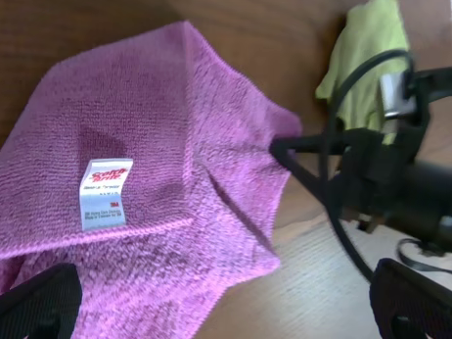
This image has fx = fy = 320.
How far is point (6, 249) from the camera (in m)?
0.131
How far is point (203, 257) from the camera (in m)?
0.175
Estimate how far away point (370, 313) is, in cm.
40.2
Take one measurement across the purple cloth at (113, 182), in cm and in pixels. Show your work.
Real size ≈ 18.7 cm
Opposite edges: (13, 128), (273, 269)
Size in pixels = √((273 − 13)² + (269 − 128)²) = 296 px
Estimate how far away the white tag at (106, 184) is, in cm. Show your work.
Real size ≈ 3.1 cm
Opposite edges: (106, 159), (106, 226)
Size in pixels = 226 − 159 = 67 px
Distance = focal length × real size ÷ size in pixels = 320 × 3.1 ÷ 67 = 14.8 cm
